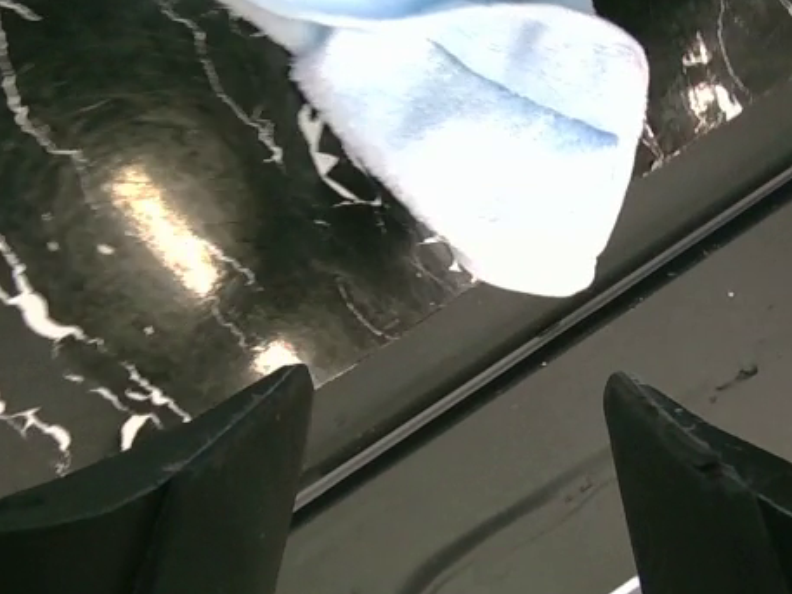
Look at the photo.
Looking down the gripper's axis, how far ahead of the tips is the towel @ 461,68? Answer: 10.6cm.
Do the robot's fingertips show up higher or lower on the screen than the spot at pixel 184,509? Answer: Higher.
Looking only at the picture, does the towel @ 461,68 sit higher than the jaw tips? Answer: Yes.
